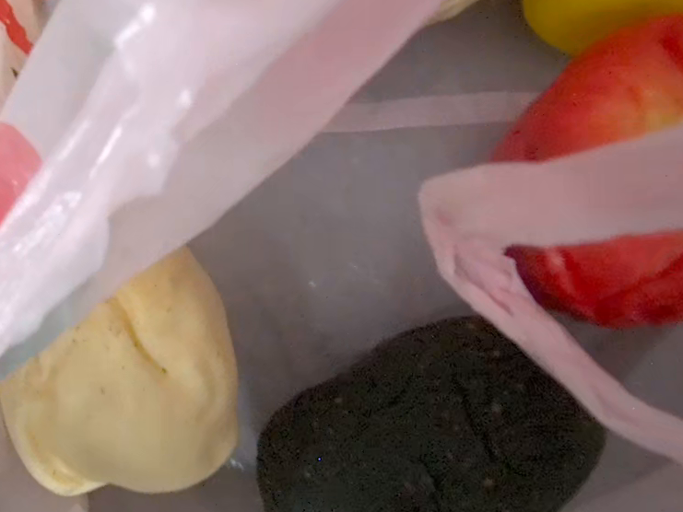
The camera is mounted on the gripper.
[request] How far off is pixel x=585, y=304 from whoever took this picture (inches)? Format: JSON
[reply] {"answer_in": 6.9}
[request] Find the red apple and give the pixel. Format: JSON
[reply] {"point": [681, 274]}
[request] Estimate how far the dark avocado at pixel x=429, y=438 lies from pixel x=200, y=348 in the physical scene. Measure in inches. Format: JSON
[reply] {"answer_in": 2.5}
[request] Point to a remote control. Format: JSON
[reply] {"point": null}
